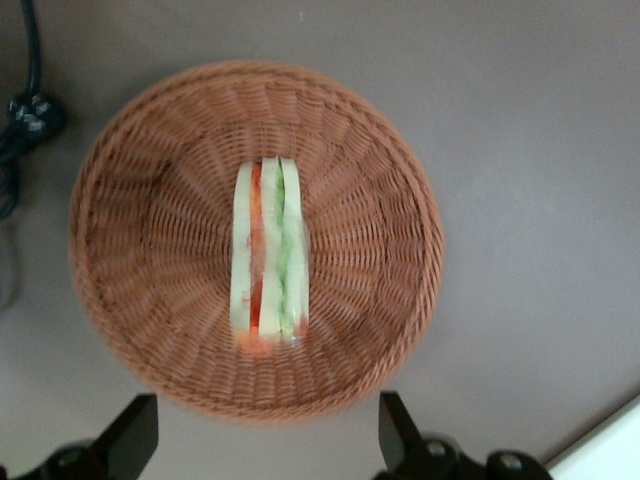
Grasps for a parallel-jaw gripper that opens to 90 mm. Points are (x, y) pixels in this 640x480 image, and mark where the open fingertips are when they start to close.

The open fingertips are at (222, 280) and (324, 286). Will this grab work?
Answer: Yes

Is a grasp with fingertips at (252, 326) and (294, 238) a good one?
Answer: No

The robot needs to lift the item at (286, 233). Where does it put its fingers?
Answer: [[223, 250], [319, 250]]

